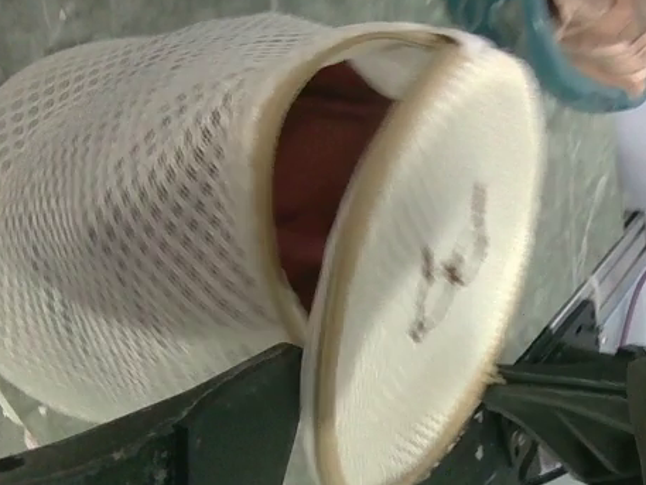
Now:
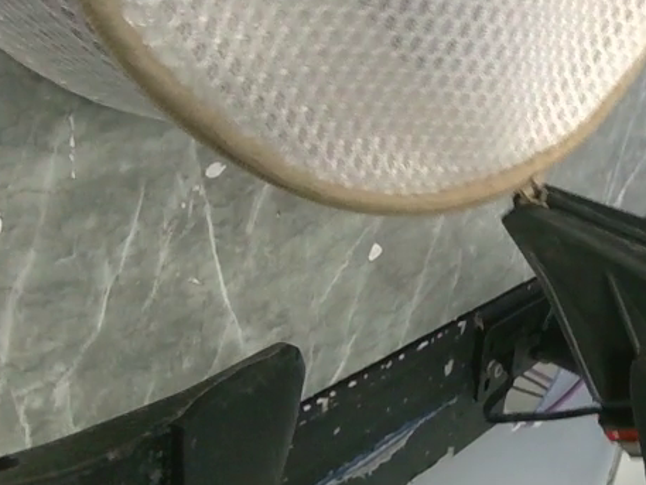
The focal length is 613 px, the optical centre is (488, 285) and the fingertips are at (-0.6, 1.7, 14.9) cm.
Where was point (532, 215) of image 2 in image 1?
[497, 394]
